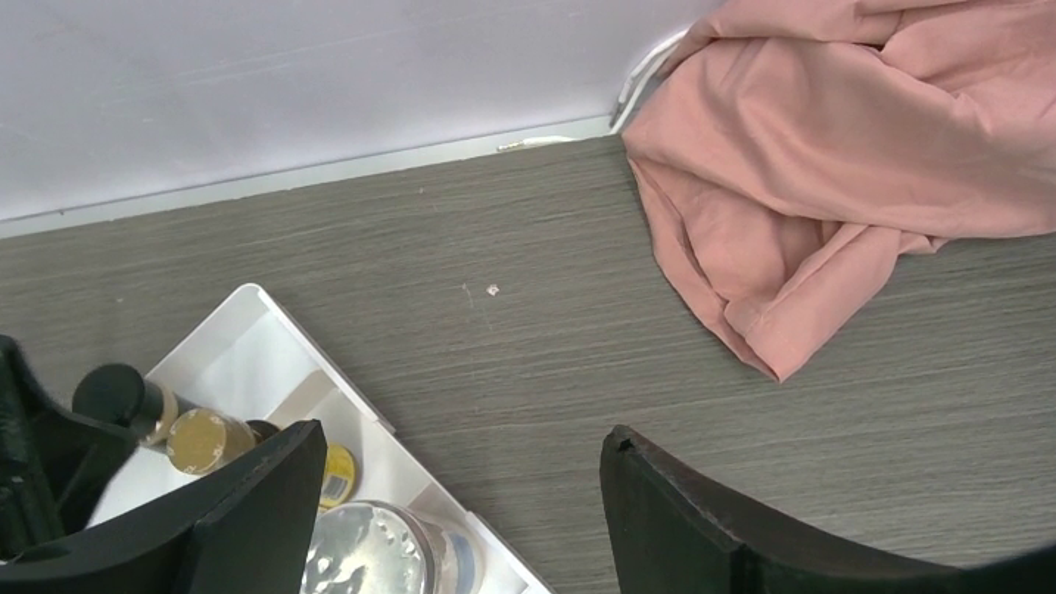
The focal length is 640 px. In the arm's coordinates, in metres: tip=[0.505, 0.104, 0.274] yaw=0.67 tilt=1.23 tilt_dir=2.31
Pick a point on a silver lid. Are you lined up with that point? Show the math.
Silver lid: at (365, 588)
Going straight down, the gripper lands at: (535, 533)
Error right in the image ≈ -0.054 m
Error up in the image ≈ -0.033 m
Image right, in the arm's axes = (cos(yaw), sin(yaw)) = (cos(0.67), sin(0.67)) = (0.784, 0.621)
Image up, in the arm's axes = (-sin(yaw), cos(yaw)) = (-0.621, 0.784)
Move = error right × image right + error up × image up = -0.054 × (0.784, 0.621) + (-0.033) × (-0.621, 0.784) = (-0.022, -0.059) m
New position = tip + move = (0.505, 0.104) + (-0.022, -0.059) = (0.483, 0.045) m
Length of the move = √((-0.022)² + (-0.059)²) = 0.063 m
Lined up (within 0.02 m)? 0.063 ≥ 0.02, so no
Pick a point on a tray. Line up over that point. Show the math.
Tray: at (249, 367)
Going straight down, the gripper lands at: (535, 533)
Error right in the image ≈ -0.194 m
Error up in the image ≈ 0.113 m
Image right, in the arm's axes = (cos(yaw), sin(yaw)) = (cos(0.67), sin(0.67)) = (0.784, 0.621)
Image up, in the arm's axes = (-sin(yaw), cos(yaw)) = (-0.621, 0.784)
Move = error right × image right + error up × image up = -0.194 × (0.784, 0.621) + 0.113 × (-0.621, 0.784) = (-0.222, -0.032) m
New position = tip + move = (0.505, 0.104) + (-0.222, -0.032) = (0.283, 0.072) m
Length of the move = √((-0.222)² + (-0.032)²) = 0.224 m
Lined up already (within 0.02 m)? 0.224 ≥ 0.02, so no
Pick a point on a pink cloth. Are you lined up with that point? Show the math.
Pink cloth: at (860, 131)
Going straight down, the gripper lands at: (535, 533)
Error right in the image ≈ 0.182 m
Error up in the image ≈ 0.189 m
Image right, in the arm's axes = (cos(yaw), sin(yaw)) = (cos(0.67), sin(0.67)) = (0.784, 0.621)
Image up, in the arm's axes = (-sin(yaw), cos(yaw)) = (-0.621, 0.784)
Move = error right × image right + error up × image up = 0.182 × (0.784, 0.621) + 0.189 × (-0.621, 0.784) = (0.025, 0.261) m
New position = tip + move = (0.505, 0.104) + (0.025, 0.261) = (0.530, 0.365) m
Length of the move = √(0.025² + 0.261²) = 0.262 m
Lined up (within 0.02 m)? 0.262 ≥ 0.02, so no
